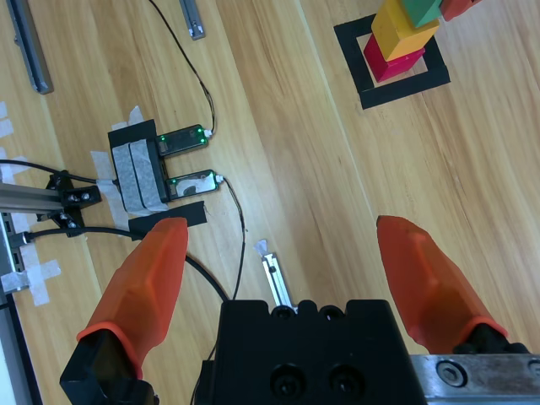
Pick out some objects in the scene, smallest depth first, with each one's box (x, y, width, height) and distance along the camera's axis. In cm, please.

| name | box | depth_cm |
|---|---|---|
| yellow block | [372, 0, 68, 62] | 29.2 |
| red block | [364, 35, 61, 48] | 34.7 |

